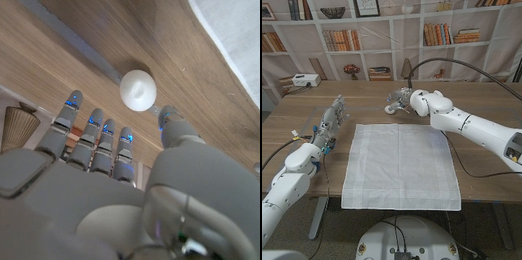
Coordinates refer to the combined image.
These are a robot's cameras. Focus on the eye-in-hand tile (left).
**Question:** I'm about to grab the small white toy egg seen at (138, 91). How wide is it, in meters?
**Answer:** About 0.043 meters.

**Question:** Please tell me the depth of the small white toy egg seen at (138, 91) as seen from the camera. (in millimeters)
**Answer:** About 183 millimeters.

